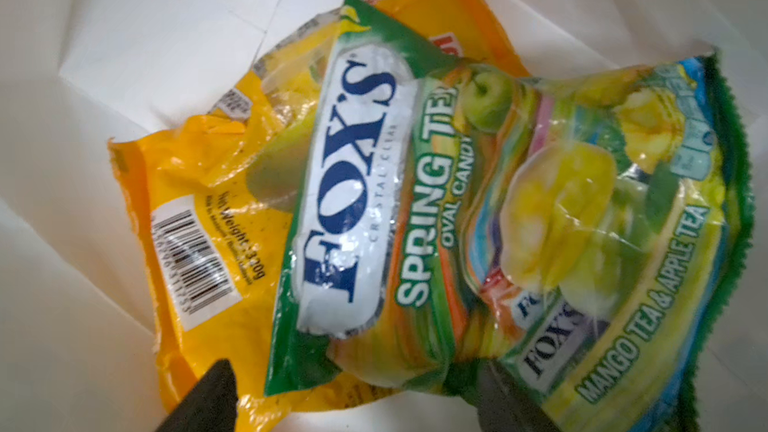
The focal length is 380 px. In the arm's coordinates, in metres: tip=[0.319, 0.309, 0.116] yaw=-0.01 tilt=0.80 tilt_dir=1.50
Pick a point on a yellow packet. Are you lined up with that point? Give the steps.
Yellow packet: at (200, 180)
Where the gripper would land if it went straight down: (348, 361)
Gap right in the picture ~ -0.060 m
Gap up in the picture ~ 0.061 m
Picture right, in the arm's axes = (cos(yaw), sin(yaw)) = (cos(-0.01), sin(-0.01)) = (1.000, -0.010)
Picture up, in the arm's axes = (-sin(yaw), cos(yaw)) = (0.010, 1.000)
Move = gap right * picture right + gap up * picture up = -0.060 * (1.000, -0.010) + 0.061 * (0.010, 1.000) = (-0.059, 0.062) m
Goal = tip + move = (0.319, 0.309) + (-0.059, 0.062) = (0.260, 0.371) m
Length of the move = sqrt((-0.059)**2 + 0.062**2) = 0.086 m
Lined up (within 0.02 m)? 0.086 >= 0.02, so no
